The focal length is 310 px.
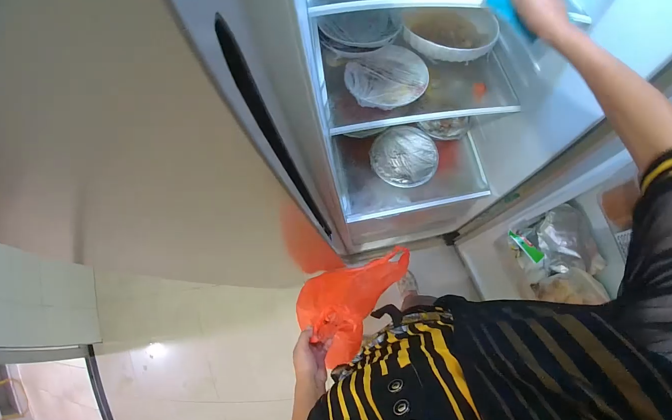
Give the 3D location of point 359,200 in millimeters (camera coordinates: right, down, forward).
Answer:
(70, -28, 908)

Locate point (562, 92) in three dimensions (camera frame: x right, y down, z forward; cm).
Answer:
(41.9, -23.3, 43.8)

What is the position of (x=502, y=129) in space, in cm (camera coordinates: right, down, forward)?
(42.5, -21.3, 69.6)

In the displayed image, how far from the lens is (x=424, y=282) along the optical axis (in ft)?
4.39

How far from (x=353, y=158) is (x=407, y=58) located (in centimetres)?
34.9

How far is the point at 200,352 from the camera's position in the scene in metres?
1.31

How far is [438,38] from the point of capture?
0.61 m

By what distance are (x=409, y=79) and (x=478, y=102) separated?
0.27 metres

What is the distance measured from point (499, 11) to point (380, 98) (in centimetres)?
29.6

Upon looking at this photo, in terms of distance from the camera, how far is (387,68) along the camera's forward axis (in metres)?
0.60

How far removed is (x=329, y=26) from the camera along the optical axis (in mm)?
549

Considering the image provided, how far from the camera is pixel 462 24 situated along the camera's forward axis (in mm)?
578

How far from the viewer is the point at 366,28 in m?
0.55

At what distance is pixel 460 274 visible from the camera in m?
1.28

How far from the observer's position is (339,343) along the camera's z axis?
58.8cm
